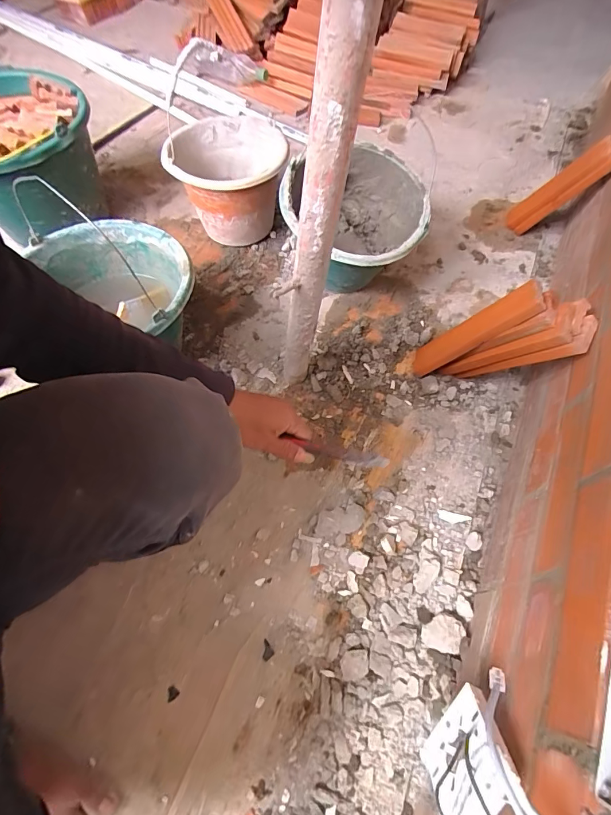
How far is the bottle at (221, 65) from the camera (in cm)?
123.5
